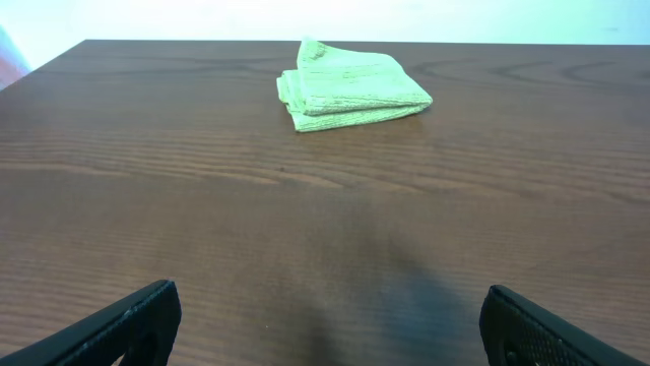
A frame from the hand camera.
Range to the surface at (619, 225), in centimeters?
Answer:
around 26.9 cm
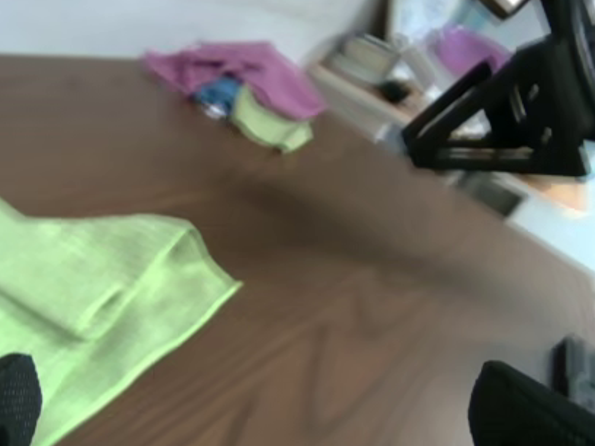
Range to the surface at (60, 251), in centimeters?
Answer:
around 31.9 cm
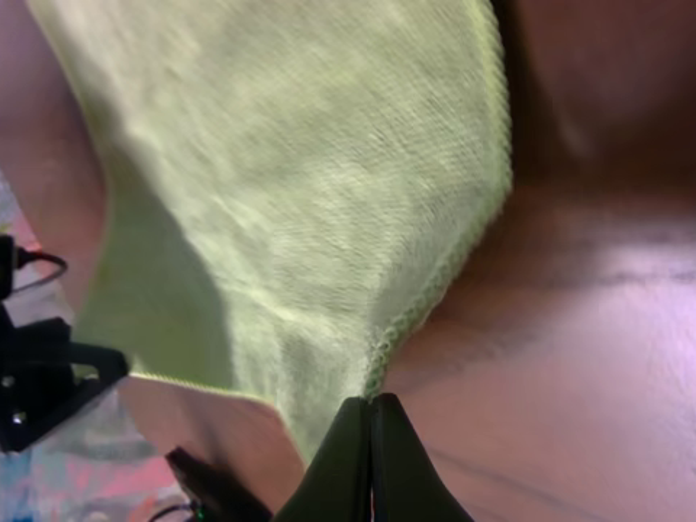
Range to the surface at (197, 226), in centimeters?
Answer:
around 26.1 cm
